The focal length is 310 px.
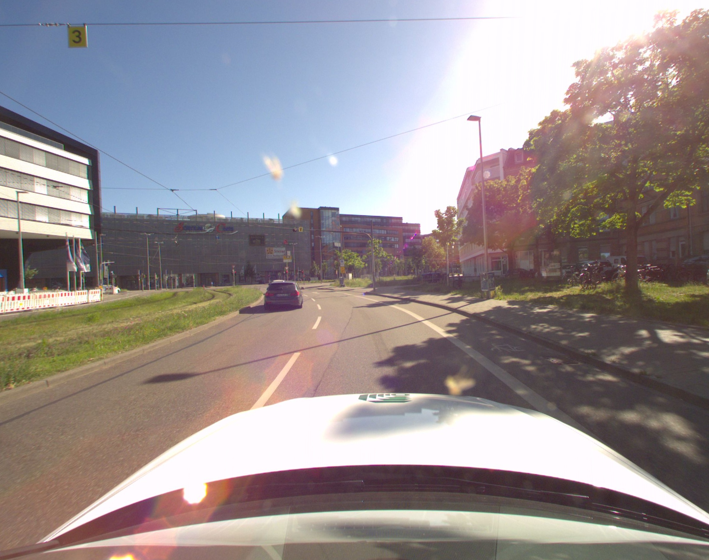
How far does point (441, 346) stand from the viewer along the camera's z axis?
6.51 metres

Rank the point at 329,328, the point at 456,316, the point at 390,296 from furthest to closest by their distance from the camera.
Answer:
the point at 390,296 → the point at 456,316 → the point at 329,328

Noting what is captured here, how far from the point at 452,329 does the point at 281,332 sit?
4.75 metres

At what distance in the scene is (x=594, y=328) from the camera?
670cm

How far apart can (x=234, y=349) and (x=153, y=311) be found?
462 inches

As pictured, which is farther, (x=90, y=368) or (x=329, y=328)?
(x=329, y=328)

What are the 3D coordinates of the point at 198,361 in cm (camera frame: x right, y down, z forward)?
(-292, 151, 623)

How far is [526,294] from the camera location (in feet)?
46.4

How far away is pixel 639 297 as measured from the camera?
977 cm

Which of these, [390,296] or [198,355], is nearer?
[198,355]

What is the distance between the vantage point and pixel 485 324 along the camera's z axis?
346 inches

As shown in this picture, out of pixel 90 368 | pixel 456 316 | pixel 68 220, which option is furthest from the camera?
pixel 68 220

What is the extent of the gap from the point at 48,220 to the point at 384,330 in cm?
5567

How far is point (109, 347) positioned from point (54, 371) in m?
1.83

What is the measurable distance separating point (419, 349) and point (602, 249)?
143ft

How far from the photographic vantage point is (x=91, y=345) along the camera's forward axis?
7.65 meters

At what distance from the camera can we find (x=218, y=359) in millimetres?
6268

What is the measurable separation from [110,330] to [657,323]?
14.2m

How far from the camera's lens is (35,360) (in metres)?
6.27

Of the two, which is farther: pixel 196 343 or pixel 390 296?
pixel 390 296

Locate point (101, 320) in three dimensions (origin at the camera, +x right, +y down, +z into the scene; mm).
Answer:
(-9269, 1466, 12466)

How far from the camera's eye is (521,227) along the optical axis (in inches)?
888

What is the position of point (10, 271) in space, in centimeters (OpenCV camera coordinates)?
(-4688, -126, 4721)
